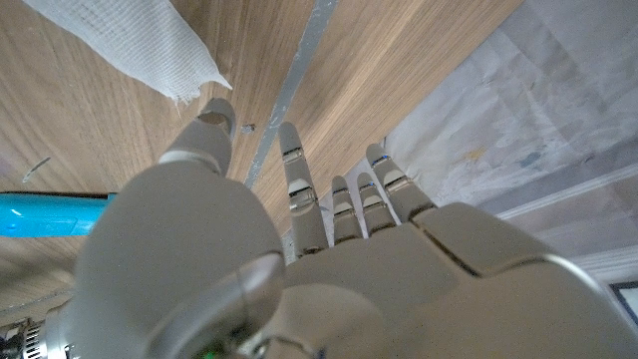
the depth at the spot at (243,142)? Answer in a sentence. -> The z-distance from the camera to the spot at (243,142) is 10.5 inches.
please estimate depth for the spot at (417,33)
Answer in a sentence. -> The spot at (417,33) lies at roughly 9.4 inches from the camera.
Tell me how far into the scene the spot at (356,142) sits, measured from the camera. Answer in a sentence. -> As far as I can tell, the spot at (356,142) is 16.0 inches from the camera.
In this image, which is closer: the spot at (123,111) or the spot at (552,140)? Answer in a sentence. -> Of the spot at (123,111) and the spot at (552,140), the shallower in depth is the spot at (123,111).
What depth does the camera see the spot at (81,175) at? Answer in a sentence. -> The spot at (81,175) appears at a camera distance of 8.1 inches.
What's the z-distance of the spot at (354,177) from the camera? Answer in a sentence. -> From where the picture was taken, the spot at (354,177) is about 20.5 inches away.
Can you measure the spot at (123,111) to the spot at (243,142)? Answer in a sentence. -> The 3D distance between the spot at (123,111) and the spot at (243,142) comes to 4.5 inches.
